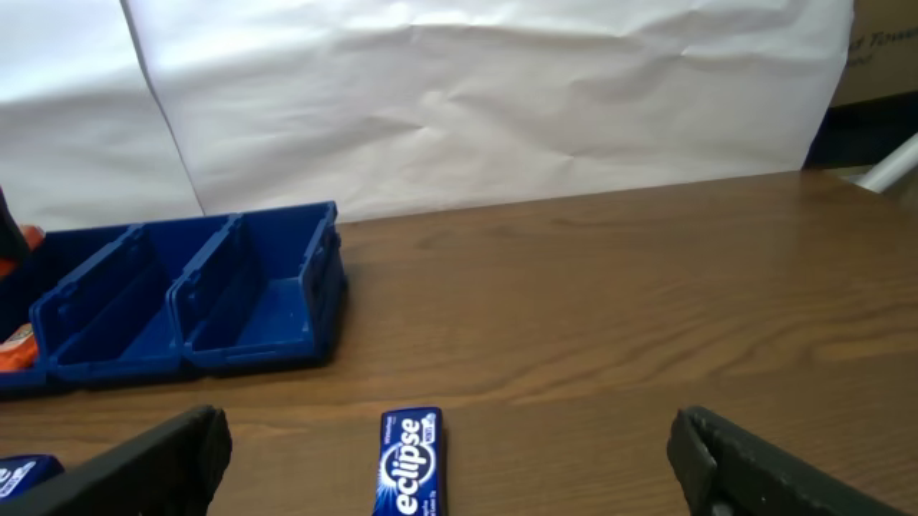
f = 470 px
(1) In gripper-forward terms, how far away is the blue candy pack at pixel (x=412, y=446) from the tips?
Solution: 4.5in.
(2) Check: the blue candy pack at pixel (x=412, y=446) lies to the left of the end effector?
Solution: Yep.
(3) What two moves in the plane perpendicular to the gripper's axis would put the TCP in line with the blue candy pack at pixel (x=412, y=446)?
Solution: Left: 1.1in, down: 5.9in.
